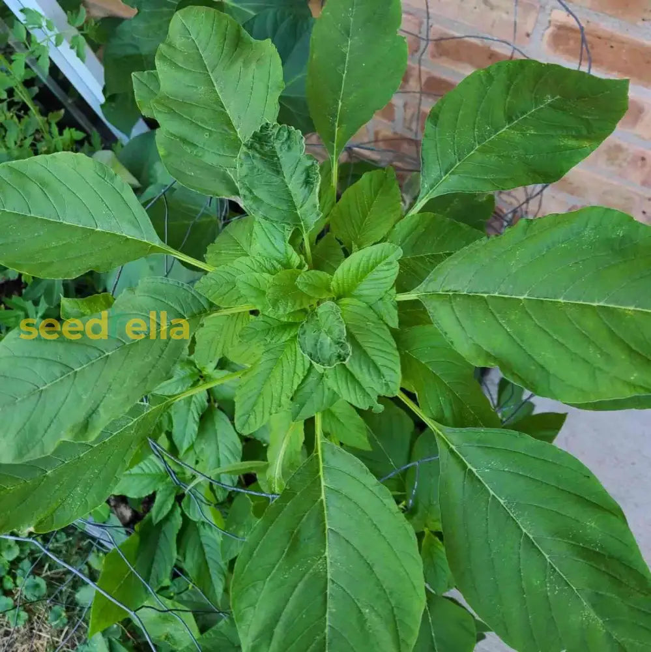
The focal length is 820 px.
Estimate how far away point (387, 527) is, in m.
0.80
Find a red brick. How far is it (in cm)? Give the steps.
Position in the image: (465, 51)
Opposite edges: (429, 47), (519, 57)
Span in the image = sqrt((519 - 429)**2 + (57 - 47)**2) = 91 px
Physical span ~ 14.0 cm
Depth = focal length * physical span / span in the image = 820 * 14.0 / 91 = 126.2 cm
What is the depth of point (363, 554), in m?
0.79
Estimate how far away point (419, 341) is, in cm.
87.3
